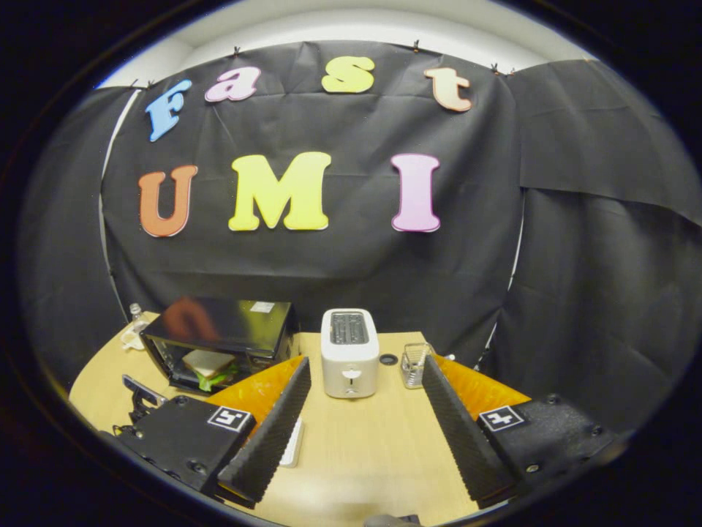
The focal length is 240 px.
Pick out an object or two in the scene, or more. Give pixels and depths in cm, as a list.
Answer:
- toaster (349, 350): 42.3 cm

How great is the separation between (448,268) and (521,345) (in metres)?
0.47

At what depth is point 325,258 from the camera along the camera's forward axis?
789 mm

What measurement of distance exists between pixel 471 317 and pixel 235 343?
33.70 inches

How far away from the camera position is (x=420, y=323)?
0.85 meters

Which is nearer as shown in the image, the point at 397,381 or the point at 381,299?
the point at 397,381

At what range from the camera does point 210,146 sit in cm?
67.4

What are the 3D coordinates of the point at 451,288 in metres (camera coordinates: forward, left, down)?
(0.821, -0.377, 0.106)

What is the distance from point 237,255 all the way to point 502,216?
1.00 metres

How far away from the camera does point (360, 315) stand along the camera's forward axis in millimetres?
571

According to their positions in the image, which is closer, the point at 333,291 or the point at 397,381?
the point at 397,381

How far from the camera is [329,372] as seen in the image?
1.403 feet

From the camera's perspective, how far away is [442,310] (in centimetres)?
84.3

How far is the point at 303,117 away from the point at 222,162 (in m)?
0.35

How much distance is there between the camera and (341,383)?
431mm

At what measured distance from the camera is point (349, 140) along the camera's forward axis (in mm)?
712

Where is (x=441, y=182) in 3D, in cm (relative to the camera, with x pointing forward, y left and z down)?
(72.4, -30.8, -31.8)
